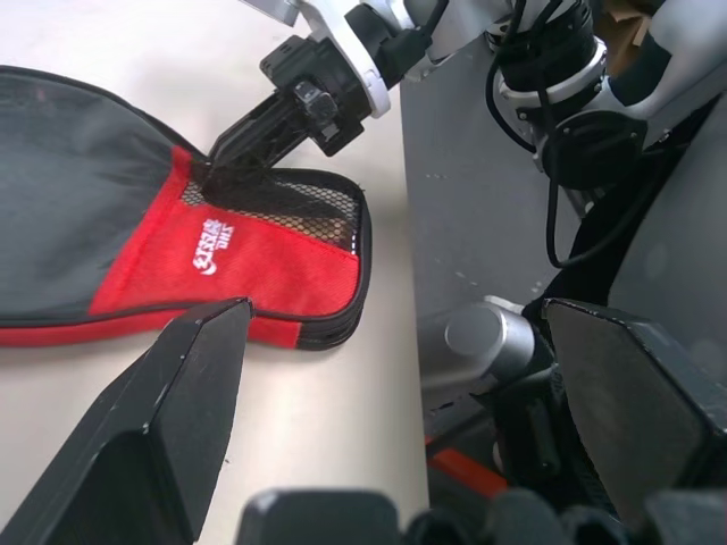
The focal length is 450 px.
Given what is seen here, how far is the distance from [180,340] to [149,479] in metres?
0.021

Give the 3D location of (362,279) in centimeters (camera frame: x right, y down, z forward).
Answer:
(0.0, 0.3, 24.5)

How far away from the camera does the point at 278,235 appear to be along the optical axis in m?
0.242

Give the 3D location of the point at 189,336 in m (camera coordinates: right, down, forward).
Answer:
(-0.028, 0.010, 0.073)

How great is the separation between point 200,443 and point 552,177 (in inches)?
12.33

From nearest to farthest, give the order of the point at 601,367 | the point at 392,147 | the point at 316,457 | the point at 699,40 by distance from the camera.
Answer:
the point at 601,367 < the point at 316,457 < the point at 699,40 < the point at 392,147

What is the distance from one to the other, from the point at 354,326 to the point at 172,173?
0.133 m

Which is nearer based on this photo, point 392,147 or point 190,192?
point 190,192

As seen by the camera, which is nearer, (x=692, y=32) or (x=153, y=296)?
(x=153, y=296)

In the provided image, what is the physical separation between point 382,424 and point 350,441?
19mm

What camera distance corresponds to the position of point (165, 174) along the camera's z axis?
9.81 inches

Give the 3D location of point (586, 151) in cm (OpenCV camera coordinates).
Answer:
(15.1, -8.3, 30.2)

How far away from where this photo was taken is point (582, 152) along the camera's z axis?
0.303 meters

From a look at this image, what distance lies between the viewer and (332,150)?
265 millimetres

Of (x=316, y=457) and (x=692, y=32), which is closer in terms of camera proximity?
(x=316, y=457)

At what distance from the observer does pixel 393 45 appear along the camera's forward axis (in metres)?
0.245

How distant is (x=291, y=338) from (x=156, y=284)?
0.067 meters

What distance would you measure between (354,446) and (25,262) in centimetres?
17.5

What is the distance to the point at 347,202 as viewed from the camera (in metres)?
0.274

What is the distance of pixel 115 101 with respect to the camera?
266mm

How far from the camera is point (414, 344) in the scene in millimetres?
266

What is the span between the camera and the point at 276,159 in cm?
25.9

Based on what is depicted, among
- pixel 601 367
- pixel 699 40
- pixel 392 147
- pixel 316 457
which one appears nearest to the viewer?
pixel 601 367
